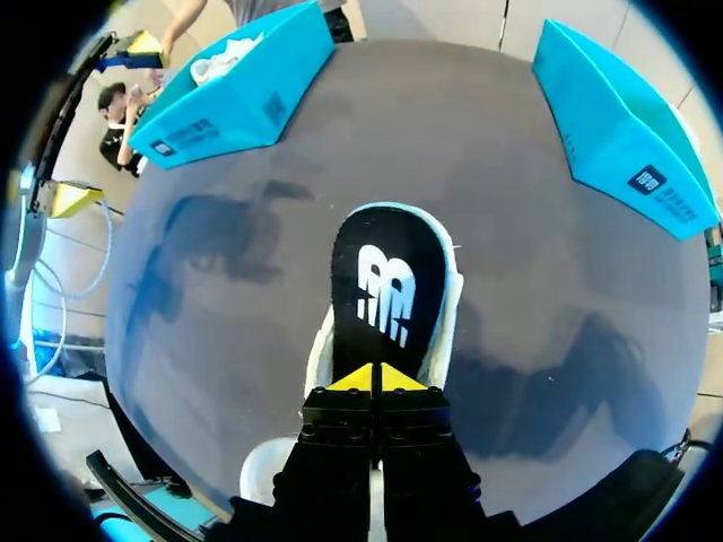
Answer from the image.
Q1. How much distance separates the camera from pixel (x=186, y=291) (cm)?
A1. 26.5 cm

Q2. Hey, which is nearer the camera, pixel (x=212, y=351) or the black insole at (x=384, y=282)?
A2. the black insole at (x=384, y=282)

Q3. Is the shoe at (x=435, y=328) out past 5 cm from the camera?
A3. yep

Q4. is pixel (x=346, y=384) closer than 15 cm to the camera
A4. yep

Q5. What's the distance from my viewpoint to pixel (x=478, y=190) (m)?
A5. 0.227 m

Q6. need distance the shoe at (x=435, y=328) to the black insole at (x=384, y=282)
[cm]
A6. 3.5 cm

